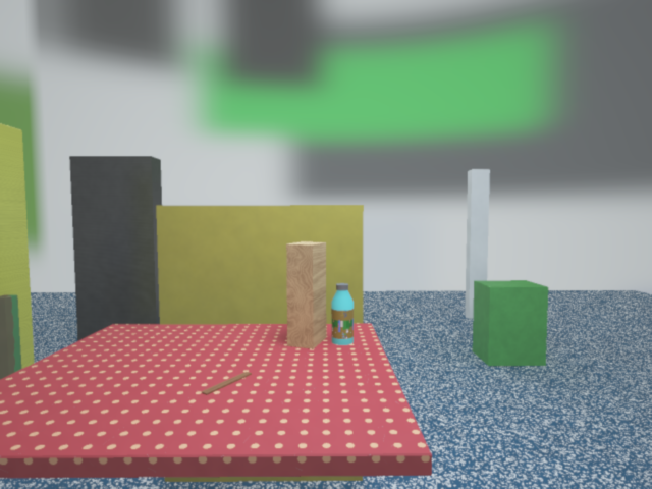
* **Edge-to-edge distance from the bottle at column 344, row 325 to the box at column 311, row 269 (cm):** 2.0 cm
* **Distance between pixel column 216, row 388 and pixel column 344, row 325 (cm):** 34.1 cm
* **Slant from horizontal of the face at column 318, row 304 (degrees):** 90°
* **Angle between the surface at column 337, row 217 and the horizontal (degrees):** 90°
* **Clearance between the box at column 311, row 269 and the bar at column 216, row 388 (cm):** 17.1 cm
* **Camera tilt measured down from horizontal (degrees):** 4°
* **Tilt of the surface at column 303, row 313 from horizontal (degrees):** 90°
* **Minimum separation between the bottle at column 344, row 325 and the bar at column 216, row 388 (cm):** 24.4 cm
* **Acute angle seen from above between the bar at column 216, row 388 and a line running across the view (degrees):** 56°
